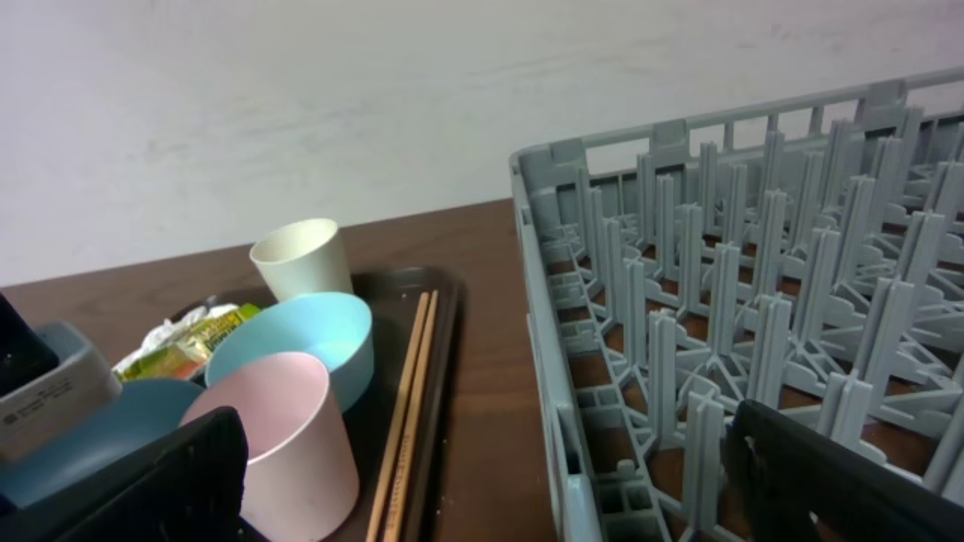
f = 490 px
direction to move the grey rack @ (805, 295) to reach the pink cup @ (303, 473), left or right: left
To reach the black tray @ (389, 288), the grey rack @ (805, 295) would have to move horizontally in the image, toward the left.
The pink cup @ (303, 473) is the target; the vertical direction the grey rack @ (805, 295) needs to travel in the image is down.
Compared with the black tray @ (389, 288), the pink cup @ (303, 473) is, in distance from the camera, closer.
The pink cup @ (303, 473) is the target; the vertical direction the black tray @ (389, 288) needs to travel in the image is down.
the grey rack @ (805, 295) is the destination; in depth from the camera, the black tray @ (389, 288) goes closer
